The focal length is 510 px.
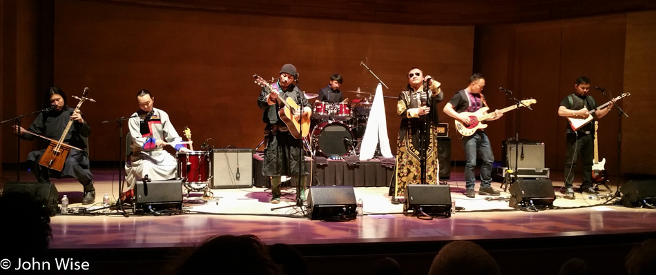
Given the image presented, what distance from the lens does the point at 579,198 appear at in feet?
24.6

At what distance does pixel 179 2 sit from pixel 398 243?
26.3ft

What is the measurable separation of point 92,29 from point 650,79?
10865 millimetres

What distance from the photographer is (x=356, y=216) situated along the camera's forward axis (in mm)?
5750

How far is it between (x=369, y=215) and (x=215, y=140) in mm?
5980

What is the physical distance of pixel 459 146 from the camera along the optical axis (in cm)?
1248

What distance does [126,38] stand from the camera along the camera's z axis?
10391 millimetres

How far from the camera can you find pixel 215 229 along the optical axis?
5.01 m

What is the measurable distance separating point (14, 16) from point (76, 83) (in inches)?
65.0

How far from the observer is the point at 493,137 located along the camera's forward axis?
12188mm

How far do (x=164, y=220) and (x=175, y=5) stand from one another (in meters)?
5.65

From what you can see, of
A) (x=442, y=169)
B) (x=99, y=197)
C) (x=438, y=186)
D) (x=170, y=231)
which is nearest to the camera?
(x=170, y=231)

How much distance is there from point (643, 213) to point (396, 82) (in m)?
6.55

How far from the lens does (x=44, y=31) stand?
398 inches

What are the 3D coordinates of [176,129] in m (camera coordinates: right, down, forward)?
(-3.23, -0.16, 10.94)

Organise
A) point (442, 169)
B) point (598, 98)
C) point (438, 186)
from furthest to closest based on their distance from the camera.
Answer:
point (598, 98), point (442, 169), point (438, 186)

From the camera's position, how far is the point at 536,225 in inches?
214

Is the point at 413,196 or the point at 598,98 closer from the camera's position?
the point at 413,196

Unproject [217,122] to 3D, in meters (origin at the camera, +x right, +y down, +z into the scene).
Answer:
(-2.40, -0.33, 11.12)

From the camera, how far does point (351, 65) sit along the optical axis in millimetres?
11703

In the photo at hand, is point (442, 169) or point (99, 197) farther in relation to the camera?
point (442, 169)

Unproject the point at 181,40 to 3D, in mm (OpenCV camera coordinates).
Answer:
(-3031, -2020, 10664)

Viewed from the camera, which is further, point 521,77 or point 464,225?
point 521,77
